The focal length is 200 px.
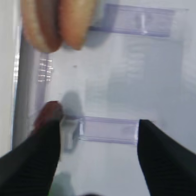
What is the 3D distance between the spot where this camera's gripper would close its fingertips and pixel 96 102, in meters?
0.147

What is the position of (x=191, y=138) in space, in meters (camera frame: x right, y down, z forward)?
(0.128, 0.055, 0.277)

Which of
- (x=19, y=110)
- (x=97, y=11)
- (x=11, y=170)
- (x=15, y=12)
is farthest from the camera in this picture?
(x=19, y=110)

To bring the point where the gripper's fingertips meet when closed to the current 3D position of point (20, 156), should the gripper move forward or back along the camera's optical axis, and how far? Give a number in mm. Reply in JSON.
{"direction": "back", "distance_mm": 45}

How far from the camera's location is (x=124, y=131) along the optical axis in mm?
277

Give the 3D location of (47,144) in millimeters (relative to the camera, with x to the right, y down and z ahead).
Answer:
(-24, 22, 97)

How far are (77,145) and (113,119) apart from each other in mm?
62

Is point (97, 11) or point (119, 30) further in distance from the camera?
point (119, 30)

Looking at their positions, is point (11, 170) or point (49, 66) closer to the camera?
point (11, 170)

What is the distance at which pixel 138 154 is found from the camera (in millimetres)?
119

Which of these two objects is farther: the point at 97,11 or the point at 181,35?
the point at 181,35

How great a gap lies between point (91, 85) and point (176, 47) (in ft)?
0.394

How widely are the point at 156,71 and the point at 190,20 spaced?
0.076 m

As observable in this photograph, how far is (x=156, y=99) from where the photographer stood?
26.7 centimetres

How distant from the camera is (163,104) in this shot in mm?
269

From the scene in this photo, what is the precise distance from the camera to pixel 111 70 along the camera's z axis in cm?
26.1

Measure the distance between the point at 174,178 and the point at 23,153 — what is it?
57mm

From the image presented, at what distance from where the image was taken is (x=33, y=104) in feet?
0.891

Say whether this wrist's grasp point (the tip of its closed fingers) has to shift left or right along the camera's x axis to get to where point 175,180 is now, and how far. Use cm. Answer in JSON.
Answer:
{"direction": "right", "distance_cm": 2.6}

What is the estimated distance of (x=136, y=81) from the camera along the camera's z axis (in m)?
0.263

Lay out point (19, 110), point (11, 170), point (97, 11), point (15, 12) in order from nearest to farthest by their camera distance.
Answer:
point (11, 170) → point (97, 11) → point (15, 12) → point (19, 110)

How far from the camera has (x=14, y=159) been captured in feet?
0.252

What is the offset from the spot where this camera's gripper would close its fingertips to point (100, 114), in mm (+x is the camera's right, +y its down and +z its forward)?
(3, 2, 149)

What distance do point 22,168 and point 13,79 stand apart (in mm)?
219

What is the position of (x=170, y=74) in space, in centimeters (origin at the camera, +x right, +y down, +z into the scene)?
(9.5, -3.1, 26.1)

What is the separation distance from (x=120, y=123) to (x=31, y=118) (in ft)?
0.399

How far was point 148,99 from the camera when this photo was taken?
26.8 cm
